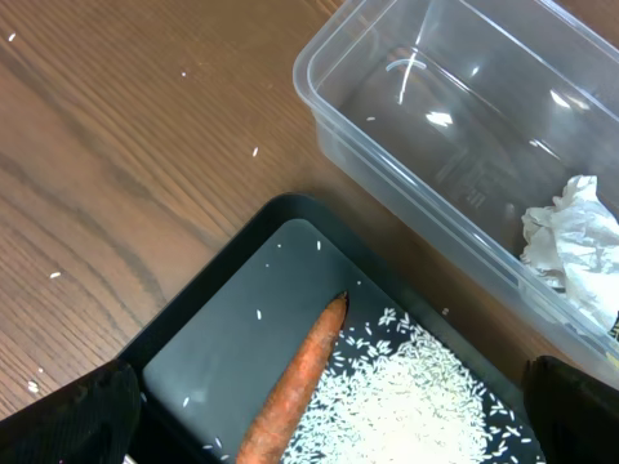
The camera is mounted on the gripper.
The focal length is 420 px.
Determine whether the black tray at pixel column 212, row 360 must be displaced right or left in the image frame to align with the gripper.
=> right
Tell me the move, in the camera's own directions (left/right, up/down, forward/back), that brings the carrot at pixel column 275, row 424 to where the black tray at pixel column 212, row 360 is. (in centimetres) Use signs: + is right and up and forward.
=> [-4.6, 3.3, 2.5]
